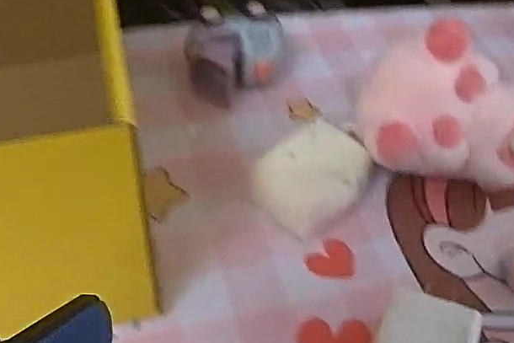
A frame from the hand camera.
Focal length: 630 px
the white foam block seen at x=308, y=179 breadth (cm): 5.9
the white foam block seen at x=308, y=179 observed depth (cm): 31.3
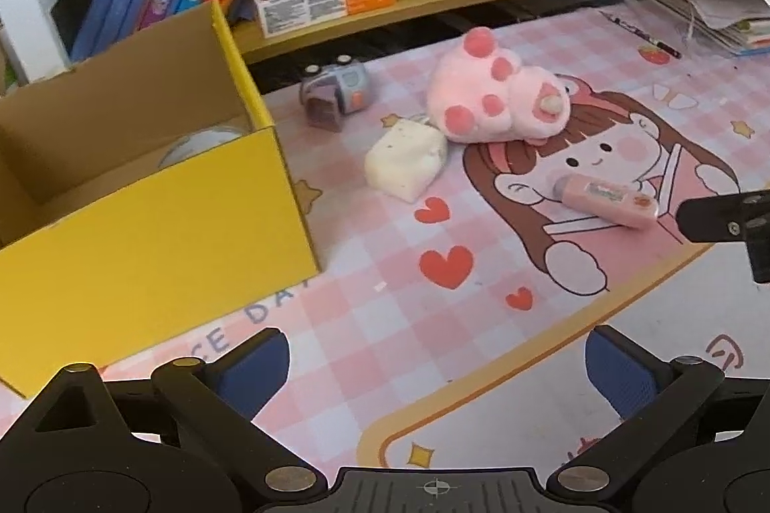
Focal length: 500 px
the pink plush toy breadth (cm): 9.8
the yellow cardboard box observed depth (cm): 19.9
